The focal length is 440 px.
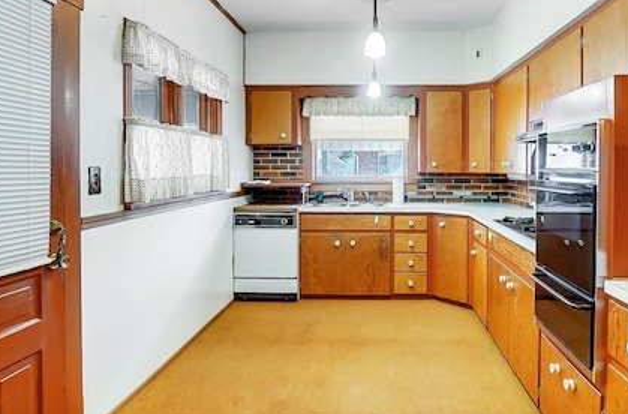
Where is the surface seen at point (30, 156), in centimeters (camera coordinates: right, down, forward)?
(-101, -19, 175)

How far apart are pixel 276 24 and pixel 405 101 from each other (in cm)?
142

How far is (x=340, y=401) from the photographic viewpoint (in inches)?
93.3

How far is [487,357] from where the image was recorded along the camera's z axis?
2738 millimetres

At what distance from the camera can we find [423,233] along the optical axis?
3910 mm

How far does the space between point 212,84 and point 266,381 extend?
2153 millimetres

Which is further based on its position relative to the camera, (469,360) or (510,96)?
(510,96)

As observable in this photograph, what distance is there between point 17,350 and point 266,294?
2.48 meters

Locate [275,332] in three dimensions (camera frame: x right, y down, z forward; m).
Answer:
(-0.26, 0.92, 3.39)

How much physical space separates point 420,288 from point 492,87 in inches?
78.5

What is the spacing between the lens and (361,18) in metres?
3.86

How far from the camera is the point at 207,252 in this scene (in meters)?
3.57

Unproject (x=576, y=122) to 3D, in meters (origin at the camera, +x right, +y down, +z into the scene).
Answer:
(1.02, -0.33, 1.57)

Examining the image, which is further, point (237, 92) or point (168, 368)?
point (237, 92)

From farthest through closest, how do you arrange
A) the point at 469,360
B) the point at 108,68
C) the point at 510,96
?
the point at 510,96
the point at 469,360
the point at 108,68

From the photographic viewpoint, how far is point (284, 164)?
15.1 ft

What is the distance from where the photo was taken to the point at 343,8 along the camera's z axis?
3.61 m

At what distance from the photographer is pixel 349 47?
4288 millimetres

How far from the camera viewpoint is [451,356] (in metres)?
2.80

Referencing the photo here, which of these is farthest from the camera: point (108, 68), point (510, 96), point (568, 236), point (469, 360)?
point (510, 96)

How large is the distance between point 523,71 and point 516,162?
28.9 inches

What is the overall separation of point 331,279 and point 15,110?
2885 mm

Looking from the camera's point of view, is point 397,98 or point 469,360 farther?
point 397,98
